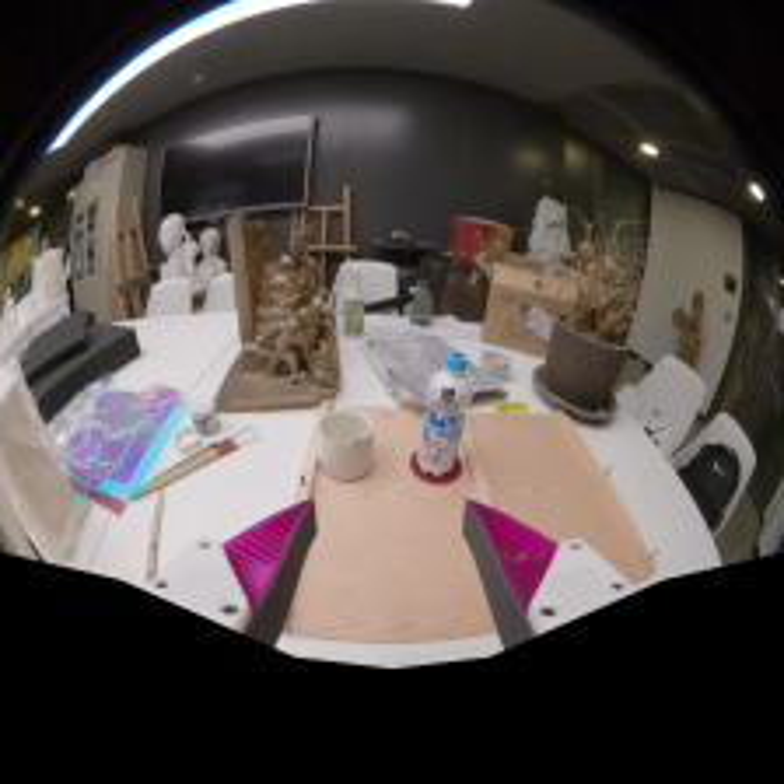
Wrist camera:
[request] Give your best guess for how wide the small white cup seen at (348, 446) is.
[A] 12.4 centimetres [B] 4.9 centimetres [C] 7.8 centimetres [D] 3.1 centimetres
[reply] C
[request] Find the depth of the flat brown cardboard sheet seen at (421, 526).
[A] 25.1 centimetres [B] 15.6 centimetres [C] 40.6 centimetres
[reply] C
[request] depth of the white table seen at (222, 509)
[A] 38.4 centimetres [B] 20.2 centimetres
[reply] A
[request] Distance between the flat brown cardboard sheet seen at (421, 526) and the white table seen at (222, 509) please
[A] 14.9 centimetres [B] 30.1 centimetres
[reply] B
